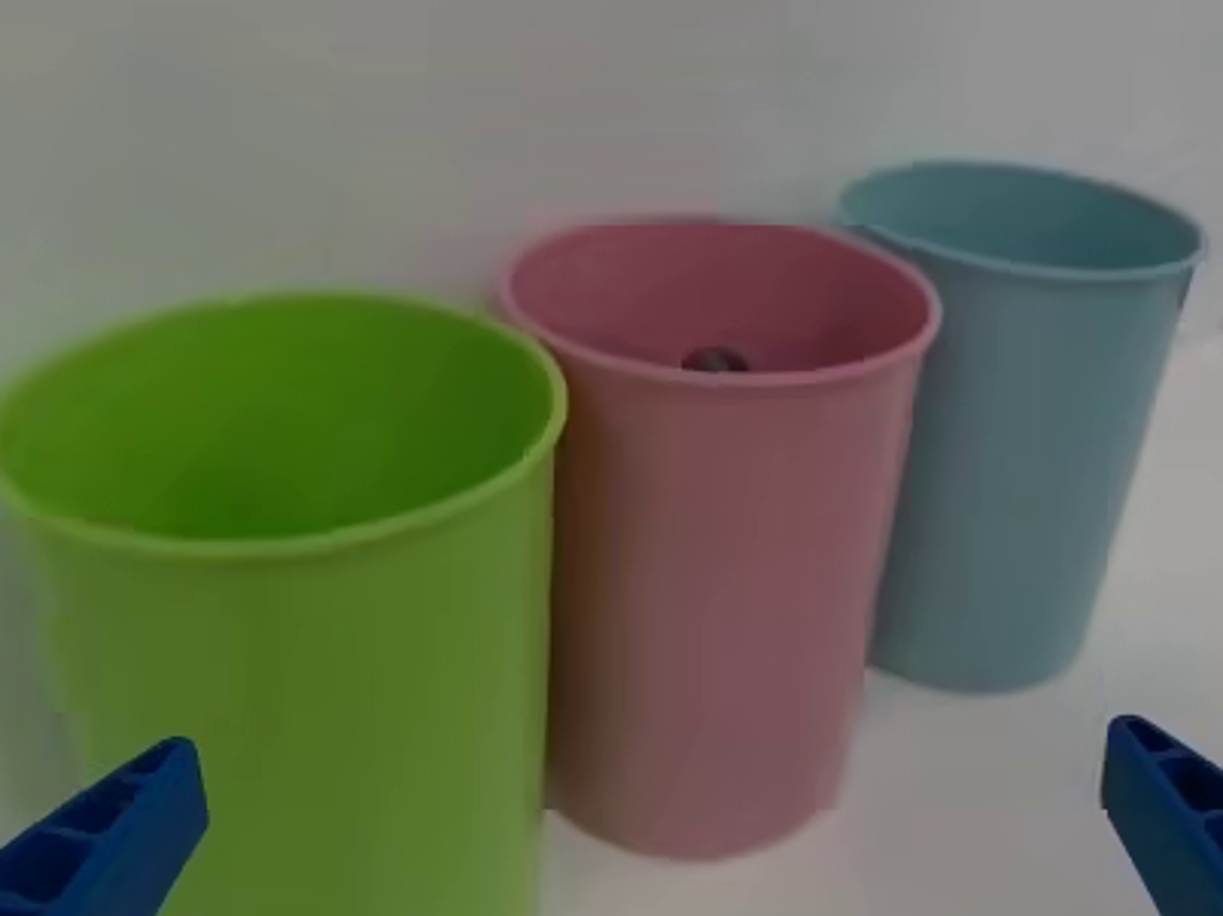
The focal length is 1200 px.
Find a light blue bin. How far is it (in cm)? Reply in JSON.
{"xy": [1041, 381], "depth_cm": 50.8}
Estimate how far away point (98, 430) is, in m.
0.387
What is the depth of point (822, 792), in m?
0.516
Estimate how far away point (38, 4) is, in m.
0.354
